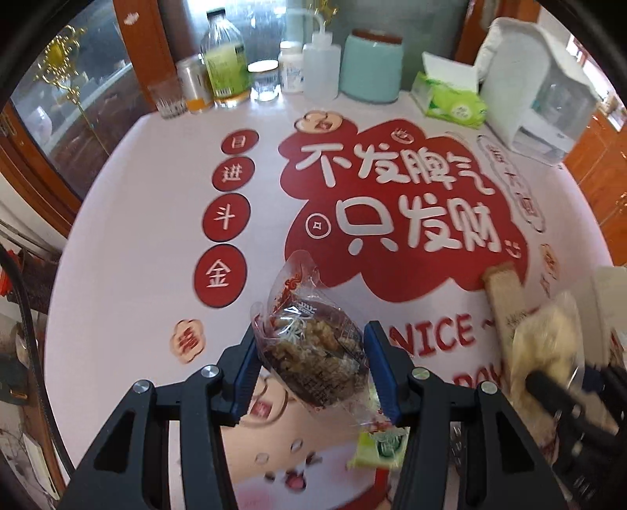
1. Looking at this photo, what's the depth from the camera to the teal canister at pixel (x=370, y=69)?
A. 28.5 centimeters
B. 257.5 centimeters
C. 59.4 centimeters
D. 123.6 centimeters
A
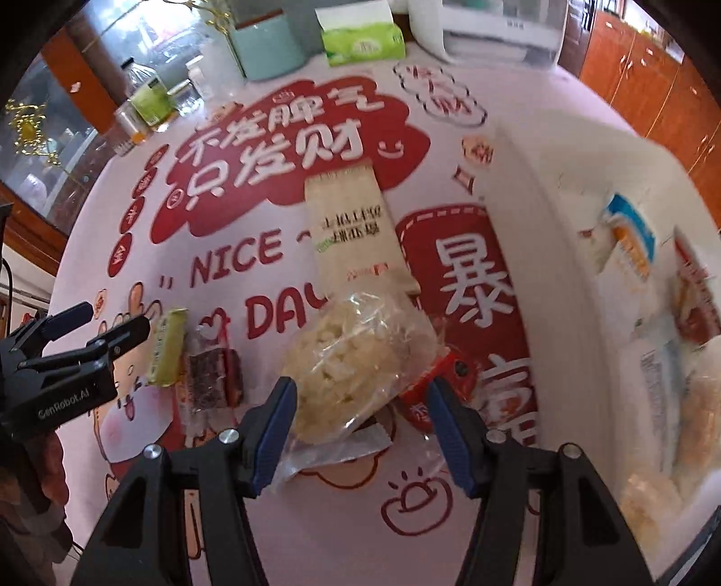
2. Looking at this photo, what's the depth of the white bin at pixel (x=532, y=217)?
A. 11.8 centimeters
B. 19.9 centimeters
A
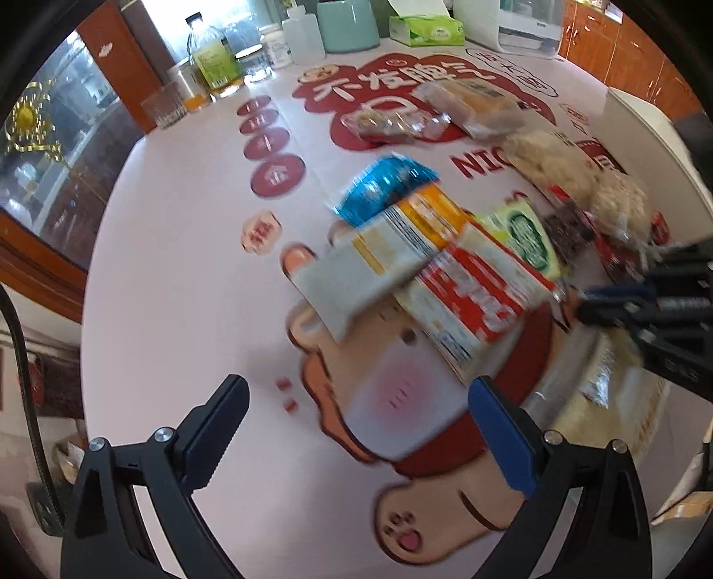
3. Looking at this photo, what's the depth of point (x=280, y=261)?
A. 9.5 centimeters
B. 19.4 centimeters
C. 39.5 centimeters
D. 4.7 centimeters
B
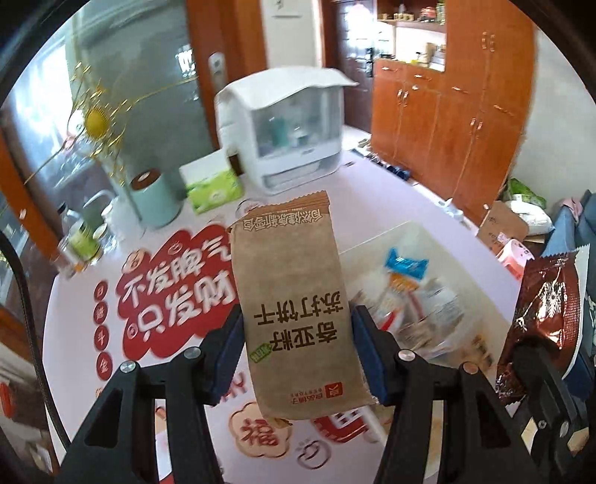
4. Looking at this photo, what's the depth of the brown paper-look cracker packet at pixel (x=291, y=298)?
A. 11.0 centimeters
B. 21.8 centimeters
A
